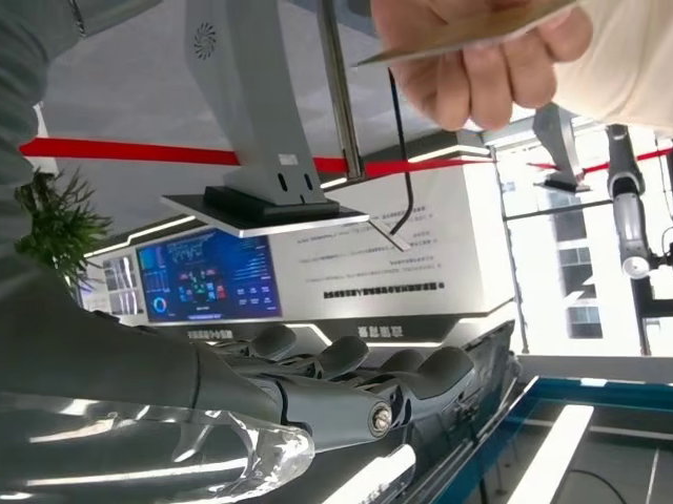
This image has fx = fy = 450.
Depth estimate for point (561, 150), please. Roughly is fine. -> 3.38 m
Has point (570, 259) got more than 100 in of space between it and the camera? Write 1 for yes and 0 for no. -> 1
